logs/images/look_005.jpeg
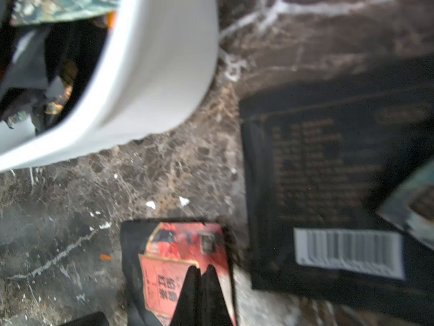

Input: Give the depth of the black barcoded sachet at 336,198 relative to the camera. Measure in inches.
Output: 3.1 in
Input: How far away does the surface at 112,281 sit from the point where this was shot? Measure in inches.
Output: 5.8 in
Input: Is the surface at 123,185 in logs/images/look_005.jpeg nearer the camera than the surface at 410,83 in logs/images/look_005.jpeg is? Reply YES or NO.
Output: NO
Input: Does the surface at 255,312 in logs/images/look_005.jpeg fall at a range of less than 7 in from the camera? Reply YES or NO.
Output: YES
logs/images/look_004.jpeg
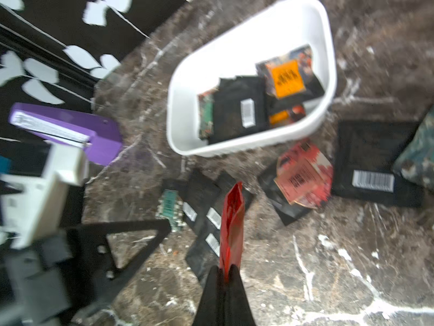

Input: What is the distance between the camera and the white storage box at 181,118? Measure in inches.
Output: 13.0 in
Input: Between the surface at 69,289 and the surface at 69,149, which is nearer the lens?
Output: the surface at 69,289
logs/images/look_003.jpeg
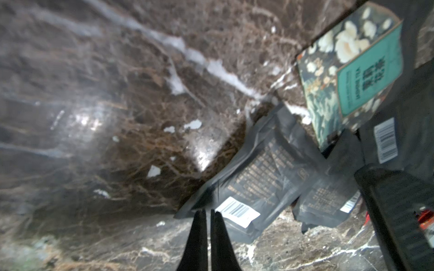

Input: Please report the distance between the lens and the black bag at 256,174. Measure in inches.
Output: 3.9 in
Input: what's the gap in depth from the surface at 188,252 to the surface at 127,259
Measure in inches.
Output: 1.2 in
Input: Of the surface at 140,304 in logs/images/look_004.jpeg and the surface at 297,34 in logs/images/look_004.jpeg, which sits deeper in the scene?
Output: the surface at 140,304 in logs/images/look_004.jpeg
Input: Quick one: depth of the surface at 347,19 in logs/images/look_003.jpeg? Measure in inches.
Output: 3.2 in
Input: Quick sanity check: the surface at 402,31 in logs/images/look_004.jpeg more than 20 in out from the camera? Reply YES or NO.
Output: NO
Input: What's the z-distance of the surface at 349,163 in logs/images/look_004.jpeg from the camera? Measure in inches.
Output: 8.4 in
